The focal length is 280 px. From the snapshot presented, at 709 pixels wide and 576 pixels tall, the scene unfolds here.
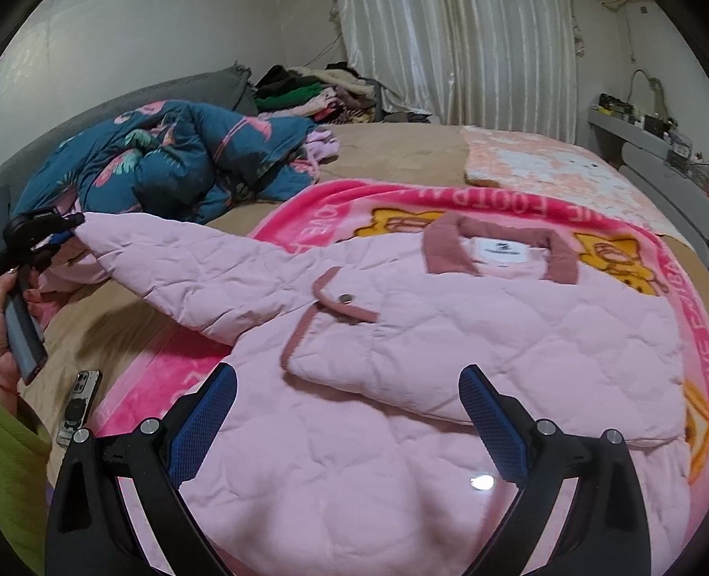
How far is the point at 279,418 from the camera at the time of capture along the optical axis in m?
0.217

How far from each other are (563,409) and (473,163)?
77.1 centimetres

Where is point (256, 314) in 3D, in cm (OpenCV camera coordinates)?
(-11.1, 3.0, 30.7)

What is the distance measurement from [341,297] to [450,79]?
245.9 cm

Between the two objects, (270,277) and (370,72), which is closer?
(270,277)

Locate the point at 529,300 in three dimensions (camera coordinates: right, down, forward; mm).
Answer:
(173, 12, 238)

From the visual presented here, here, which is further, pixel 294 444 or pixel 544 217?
pixel 544 217

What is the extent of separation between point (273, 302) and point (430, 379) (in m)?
0.200

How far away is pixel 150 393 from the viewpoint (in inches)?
10.61

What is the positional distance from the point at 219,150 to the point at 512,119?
2463mm

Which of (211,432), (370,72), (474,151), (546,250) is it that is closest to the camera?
(211,432)

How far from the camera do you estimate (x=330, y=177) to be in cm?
77.0

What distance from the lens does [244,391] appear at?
238 millimetres

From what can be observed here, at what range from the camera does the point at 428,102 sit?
2.062 m

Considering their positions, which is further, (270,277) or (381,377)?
(270,277)

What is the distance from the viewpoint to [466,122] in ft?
6.631

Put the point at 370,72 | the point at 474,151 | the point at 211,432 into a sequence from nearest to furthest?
the point at 211,432
the point at 474,151
the point at 370,72

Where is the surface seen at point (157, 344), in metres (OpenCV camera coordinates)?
(-0.295, 0.084, 0.340)

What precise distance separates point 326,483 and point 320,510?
0.023 meters

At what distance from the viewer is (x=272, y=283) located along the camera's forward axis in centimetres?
33.9

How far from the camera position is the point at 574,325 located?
20.1 cm

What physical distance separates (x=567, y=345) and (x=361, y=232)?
374 millimetres

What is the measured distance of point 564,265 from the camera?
298 millimetres
